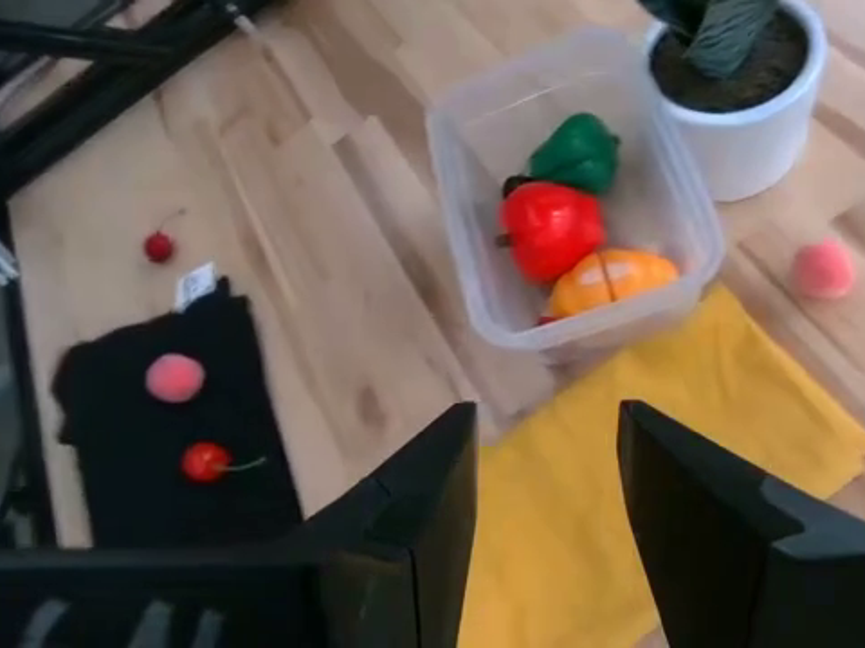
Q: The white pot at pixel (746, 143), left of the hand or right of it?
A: Right
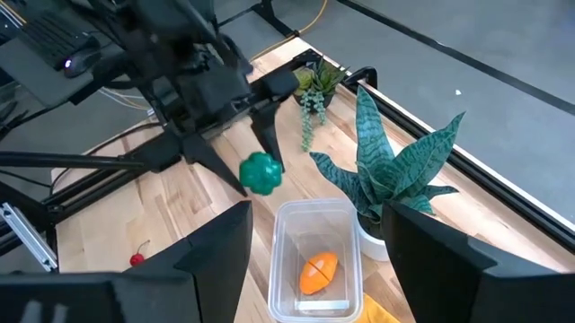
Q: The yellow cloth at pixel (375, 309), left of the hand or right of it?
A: Right
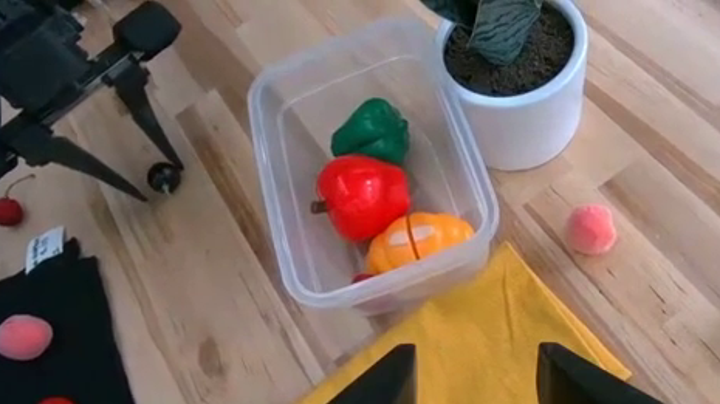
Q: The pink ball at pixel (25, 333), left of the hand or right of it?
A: Left
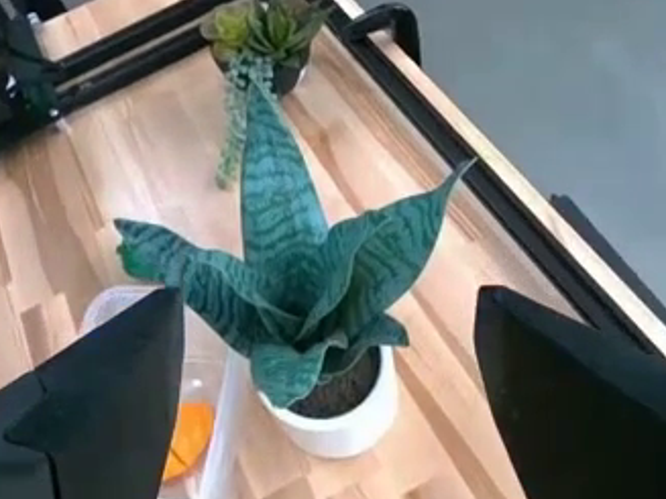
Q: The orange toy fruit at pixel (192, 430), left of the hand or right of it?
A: Left
